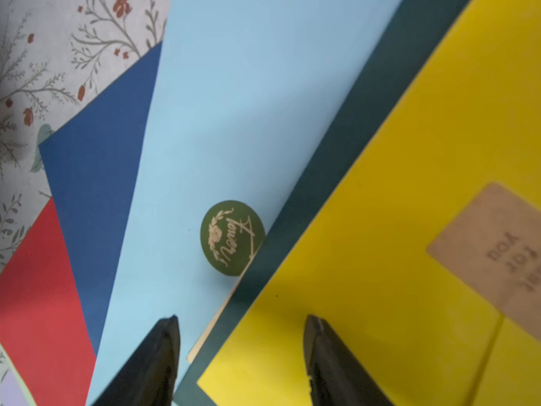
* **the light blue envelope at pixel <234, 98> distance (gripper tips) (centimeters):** 8.7
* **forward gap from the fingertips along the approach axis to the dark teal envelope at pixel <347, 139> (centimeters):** 3.0
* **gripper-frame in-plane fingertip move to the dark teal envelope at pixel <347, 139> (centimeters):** right: 3.8, up: 6.0
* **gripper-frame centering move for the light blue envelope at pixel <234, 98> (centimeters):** left: 0.4, up: 6.9
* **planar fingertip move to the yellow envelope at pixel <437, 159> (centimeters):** right: 6.1, up: 5.8
